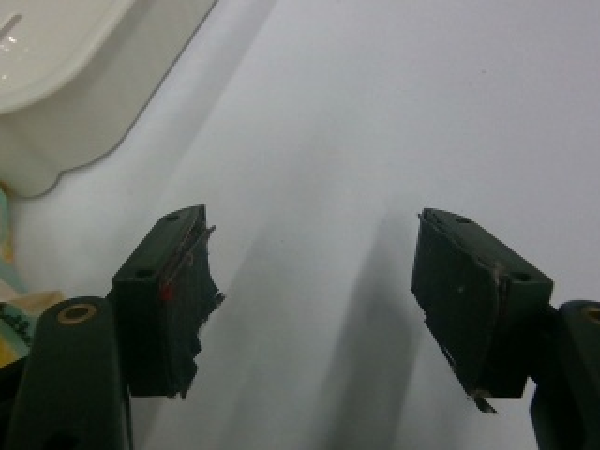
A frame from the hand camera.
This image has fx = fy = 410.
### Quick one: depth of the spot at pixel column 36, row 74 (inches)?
5.6

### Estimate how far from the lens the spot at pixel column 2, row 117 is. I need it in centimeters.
9.6

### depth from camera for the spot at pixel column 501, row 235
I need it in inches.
4.9

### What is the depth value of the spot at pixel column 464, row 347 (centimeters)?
8.1

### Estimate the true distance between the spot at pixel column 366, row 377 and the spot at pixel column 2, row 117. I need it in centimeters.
11.4

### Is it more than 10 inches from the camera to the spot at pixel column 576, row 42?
Nope

